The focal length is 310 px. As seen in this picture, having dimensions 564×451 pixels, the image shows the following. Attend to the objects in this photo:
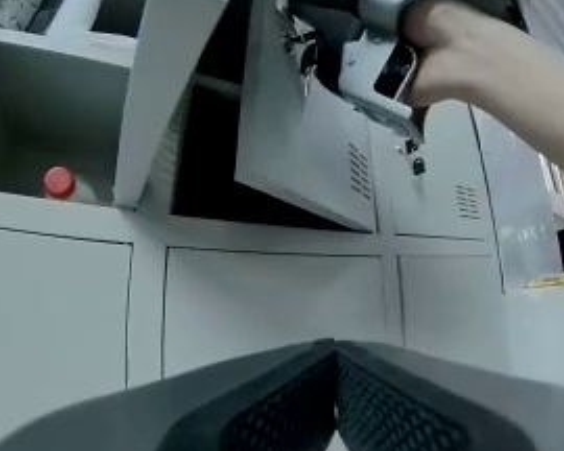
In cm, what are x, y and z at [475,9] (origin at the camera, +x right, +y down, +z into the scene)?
(12.1, -13.7, 14.8)

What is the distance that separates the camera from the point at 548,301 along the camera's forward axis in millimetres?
529

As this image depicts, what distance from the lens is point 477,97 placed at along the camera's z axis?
16.2 centimetres

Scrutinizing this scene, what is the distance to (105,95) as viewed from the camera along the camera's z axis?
415mm

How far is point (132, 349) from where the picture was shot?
270mm

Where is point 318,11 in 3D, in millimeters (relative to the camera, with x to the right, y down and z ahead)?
(28, -188, 238)

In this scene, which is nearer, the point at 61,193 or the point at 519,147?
the point at 61,193

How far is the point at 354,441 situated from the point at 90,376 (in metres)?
0.25

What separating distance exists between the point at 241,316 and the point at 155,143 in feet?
0.68

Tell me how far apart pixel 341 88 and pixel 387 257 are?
0.902 feet

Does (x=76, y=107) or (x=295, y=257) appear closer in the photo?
(x=295, y=257)

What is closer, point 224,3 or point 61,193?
point 224,3

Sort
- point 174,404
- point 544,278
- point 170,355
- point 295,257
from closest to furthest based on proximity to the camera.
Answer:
1. point 174,404
2. point 170,355
3. point 295,257
4. point 544,278

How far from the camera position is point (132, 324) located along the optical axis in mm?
275

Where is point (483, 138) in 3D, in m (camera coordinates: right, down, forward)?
(0.489, -0.205, 0.650)

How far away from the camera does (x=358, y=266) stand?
0.39 metres

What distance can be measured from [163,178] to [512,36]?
0.32m

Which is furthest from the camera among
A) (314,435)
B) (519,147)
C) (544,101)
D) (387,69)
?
(519,147)

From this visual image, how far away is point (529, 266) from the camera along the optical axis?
25.28 inches

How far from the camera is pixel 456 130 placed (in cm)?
56.2

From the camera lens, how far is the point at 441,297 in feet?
1.46

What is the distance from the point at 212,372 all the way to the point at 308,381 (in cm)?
3.0

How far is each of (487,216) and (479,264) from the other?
11.5cm
